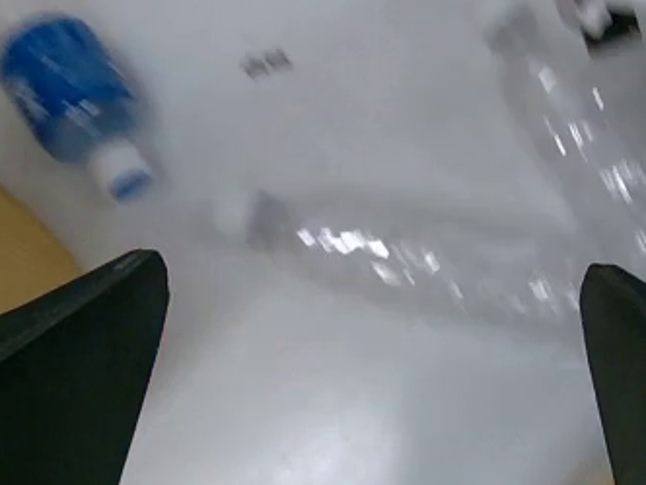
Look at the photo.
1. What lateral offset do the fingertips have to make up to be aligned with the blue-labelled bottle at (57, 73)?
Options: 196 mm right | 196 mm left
196 mm left
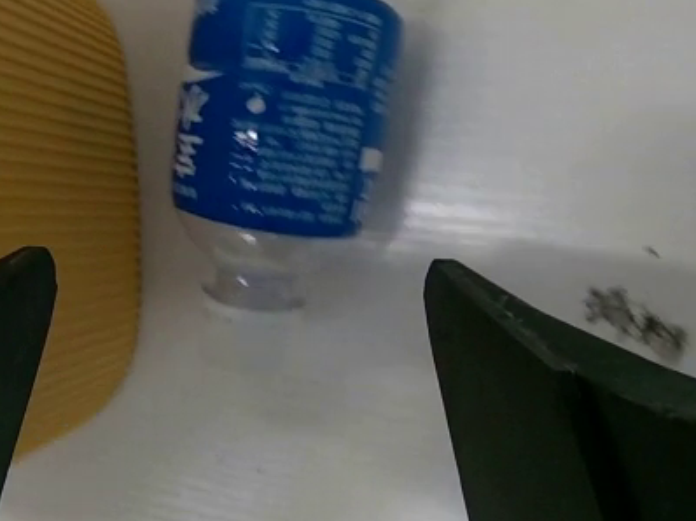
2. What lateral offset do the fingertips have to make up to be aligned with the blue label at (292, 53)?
13 mm right
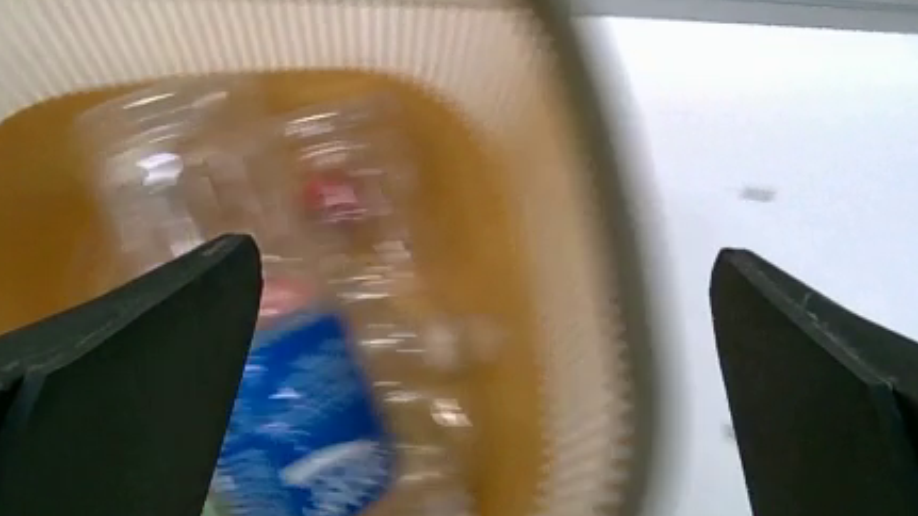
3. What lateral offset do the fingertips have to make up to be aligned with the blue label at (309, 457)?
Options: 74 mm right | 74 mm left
74 mm left
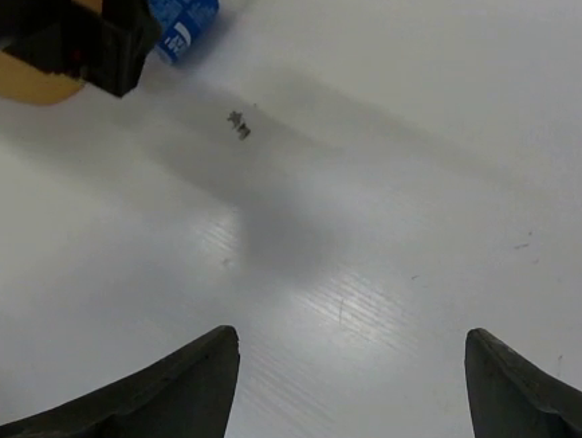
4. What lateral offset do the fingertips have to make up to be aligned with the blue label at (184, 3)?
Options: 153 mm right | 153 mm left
153 mm left
